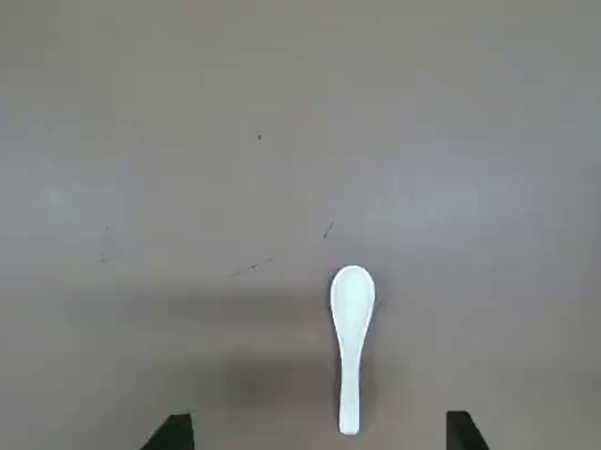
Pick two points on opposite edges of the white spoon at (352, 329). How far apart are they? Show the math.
Actual size ≈ 13.6 cm
Opposite edges: (352, 266), (352, 433)
Size in pixels = 433 − 266 = 167 px
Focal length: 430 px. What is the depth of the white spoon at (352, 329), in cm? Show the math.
Distance = focal length × actual size ÷ size in pixels = 430 × 13.6 ÷ 167 = 35.0 cm
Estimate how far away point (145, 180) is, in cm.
35.7
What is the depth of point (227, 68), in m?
0.353
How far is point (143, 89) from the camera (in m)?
0.354
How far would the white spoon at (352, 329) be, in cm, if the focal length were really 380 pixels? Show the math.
Distance = focal length × actual size ÷ size in pixels = 380 × 13.6 ÷ 167 = 30.9 cm
